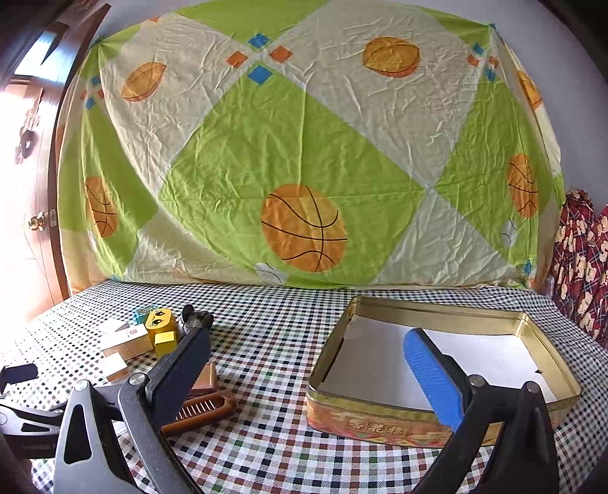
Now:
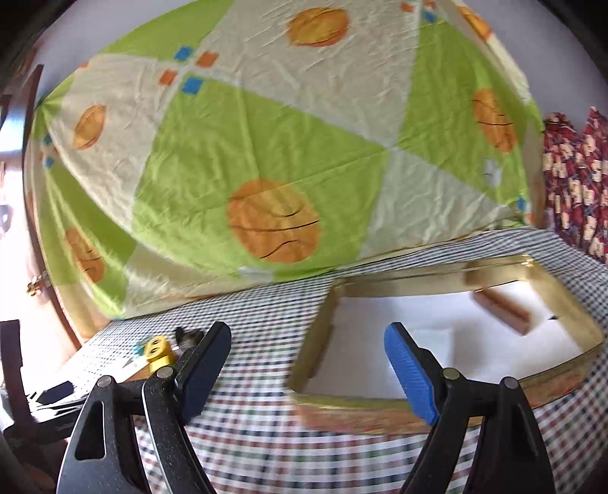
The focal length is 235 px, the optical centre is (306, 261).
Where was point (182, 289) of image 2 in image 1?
[192, 269]
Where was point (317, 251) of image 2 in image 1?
[337, 267]
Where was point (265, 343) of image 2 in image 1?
[273, 341]
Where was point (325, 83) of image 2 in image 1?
[384, 112]
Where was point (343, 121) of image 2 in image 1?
[392, 152]
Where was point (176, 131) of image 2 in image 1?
[232, 113]
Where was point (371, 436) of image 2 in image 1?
[372, 443]
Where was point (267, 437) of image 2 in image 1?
[271, 431]
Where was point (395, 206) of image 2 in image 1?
[417, 244]
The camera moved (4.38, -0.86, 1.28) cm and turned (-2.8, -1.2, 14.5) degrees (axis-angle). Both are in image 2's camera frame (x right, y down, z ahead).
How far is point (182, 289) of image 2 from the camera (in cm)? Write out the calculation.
Match in image 1: (192, 269)
Lens distortion: too large to triangulate
Depth: about 46.6 cm
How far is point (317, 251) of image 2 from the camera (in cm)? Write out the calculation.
Match in image 1: (337, 267)
Lens distortion: small
Corrected for the turn = (337, 267) rotated by (2.8, 1.2, -14.5) degrees = (341, 247)
Parallax in x = 341 - 317 = 24 px
Pixels from centre = 341 - 306 = 35 px
Depth = (focal length * move right - pixels from centre * move ahead) / parallax = (235 * 4.38 - 35 * 1.28) / 24 = (1029.3 - 44.8) / 24 = 984.5 / 24 = 41.0 cm
